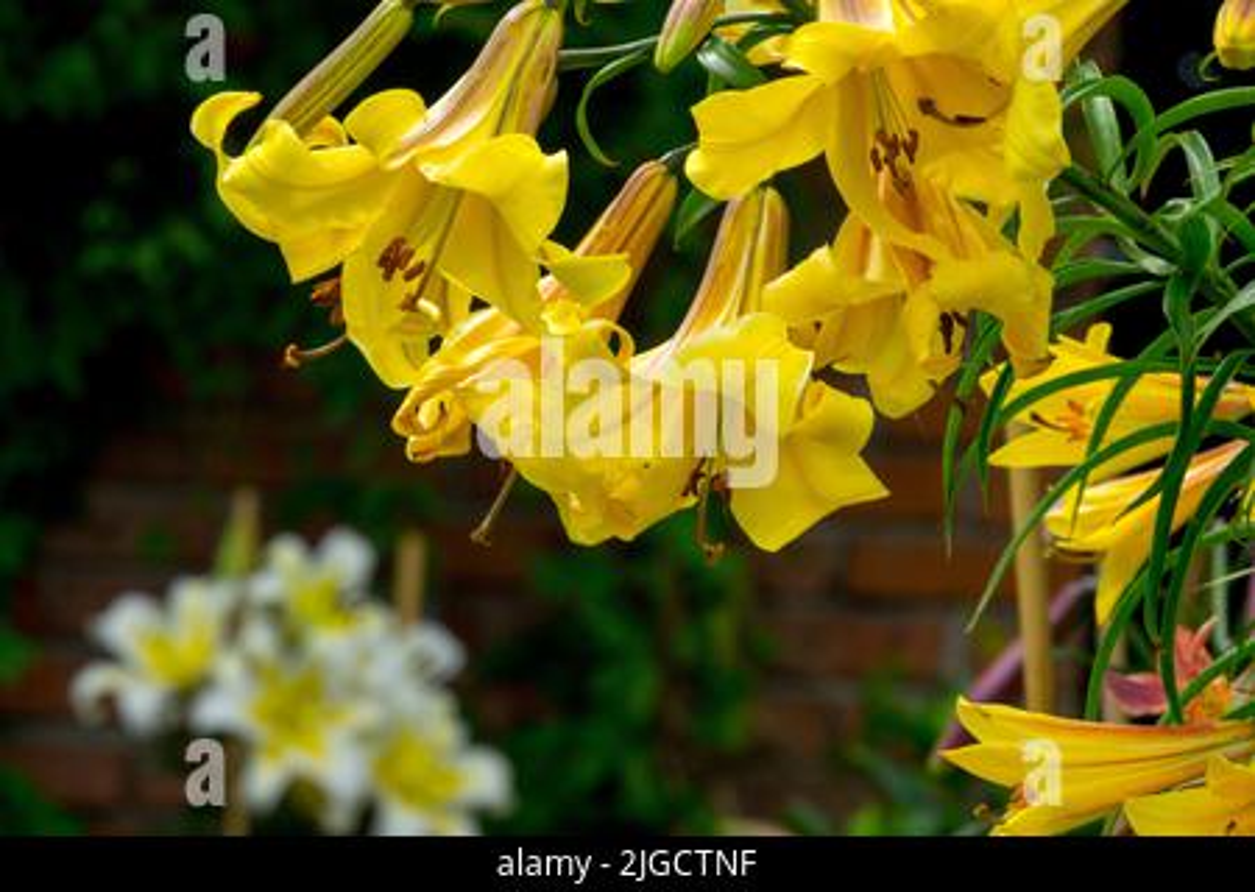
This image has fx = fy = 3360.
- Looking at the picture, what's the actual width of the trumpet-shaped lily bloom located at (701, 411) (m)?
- 0.120 m
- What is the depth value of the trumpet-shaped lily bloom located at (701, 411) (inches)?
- 52.7 in
